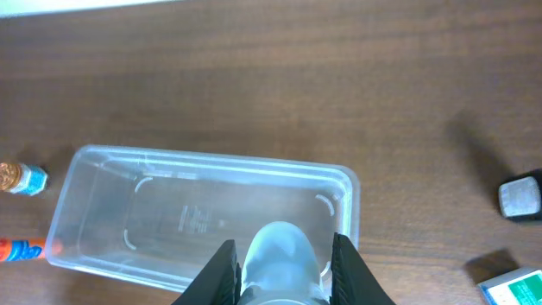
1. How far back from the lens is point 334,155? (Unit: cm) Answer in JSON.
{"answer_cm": 37}
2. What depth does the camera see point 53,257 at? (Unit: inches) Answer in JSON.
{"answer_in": 12}
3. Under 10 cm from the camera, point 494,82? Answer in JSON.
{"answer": false}
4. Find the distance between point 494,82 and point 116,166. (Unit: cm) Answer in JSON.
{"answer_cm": 51}
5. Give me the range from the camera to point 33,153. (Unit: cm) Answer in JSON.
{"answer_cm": 47}
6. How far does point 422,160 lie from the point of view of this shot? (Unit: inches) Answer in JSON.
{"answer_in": 14}
